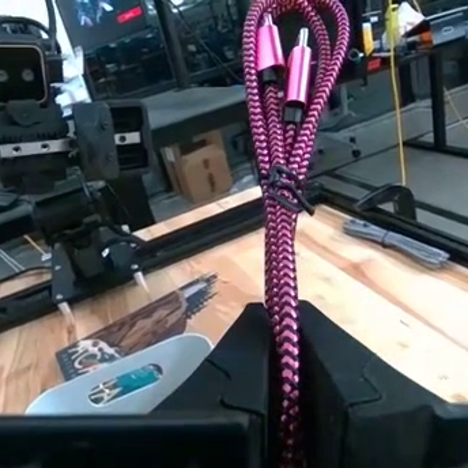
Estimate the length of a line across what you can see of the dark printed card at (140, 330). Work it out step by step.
True size ~ 19.0 cm
Opposite edges: (61, 372), (214, 293)
Size in the image = sqrt((214 - 61)**2 + (372 - 293)**2) = 172 px
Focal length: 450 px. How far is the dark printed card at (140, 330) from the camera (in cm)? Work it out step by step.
Distance = focal length * true size / size in the image = 450 * 19.0 / 172 = 49.7 cm
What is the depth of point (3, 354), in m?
0.54
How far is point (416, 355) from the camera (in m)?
0.38
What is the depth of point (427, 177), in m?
2.87
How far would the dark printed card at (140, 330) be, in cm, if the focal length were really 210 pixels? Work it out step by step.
Distance = focal length * true size / size in the image = 210 * 19.0 / 172 = 23.2 cm
